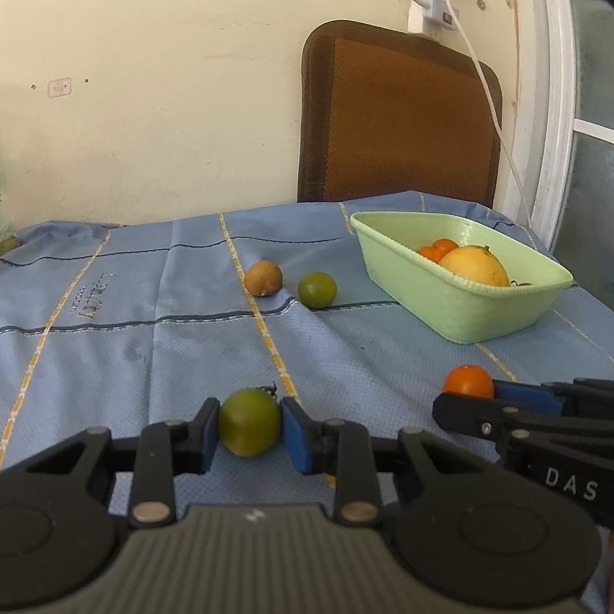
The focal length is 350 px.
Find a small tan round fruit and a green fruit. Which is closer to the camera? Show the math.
Small tan round fruit: pixel (263, 280), depth ≈ 26.1 cm
Green fruit: pixel (250, 414), depth ≈ 13.6 cm
Depths: 13.6 < 26.1
Closer to the camera: green fruit
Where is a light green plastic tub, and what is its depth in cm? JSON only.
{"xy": [467, 312], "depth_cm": 19.7}
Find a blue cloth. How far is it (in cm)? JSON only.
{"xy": [152, 331], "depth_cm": 23.0}
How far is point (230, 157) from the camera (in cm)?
43.3
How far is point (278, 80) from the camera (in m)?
0.380
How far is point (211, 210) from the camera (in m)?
0.470
